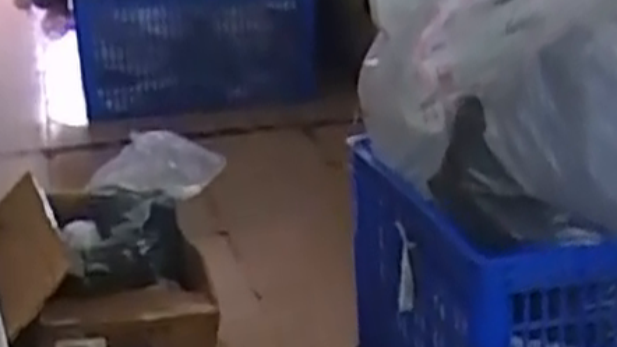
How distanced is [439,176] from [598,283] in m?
0.349

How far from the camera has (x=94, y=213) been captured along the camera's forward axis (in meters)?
1.756

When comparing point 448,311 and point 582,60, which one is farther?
point 448,311

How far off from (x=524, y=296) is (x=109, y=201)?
2.397ft

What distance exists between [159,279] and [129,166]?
233 mm

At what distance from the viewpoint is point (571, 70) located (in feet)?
4.856

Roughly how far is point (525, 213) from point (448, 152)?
197mm

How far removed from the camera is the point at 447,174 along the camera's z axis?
1787mm

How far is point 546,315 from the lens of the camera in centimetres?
158.1

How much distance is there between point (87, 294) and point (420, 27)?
0.740 metres

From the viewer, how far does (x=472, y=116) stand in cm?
176.9

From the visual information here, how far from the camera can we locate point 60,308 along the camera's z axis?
1.583 m

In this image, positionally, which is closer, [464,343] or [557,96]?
[557,96]

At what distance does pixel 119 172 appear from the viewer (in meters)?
1.870

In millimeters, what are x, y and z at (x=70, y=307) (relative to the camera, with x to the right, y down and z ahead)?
(-366, 206, 1609)

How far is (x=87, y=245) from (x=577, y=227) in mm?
795

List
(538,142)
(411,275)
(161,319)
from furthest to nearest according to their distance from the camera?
1. (411,275)
2. (161,319)
3. (538,142)

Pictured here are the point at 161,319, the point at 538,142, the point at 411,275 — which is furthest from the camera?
the point at 411,275

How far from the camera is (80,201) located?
181.6 centimetres

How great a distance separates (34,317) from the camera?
146.3 cm

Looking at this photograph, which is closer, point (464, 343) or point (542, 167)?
point (542, 167)

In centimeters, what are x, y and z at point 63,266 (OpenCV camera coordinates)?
(-35.3, 13.5, 150.8)

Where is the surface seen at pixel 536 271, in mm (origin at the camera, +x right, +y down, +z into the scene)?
(343, 147, 1513)
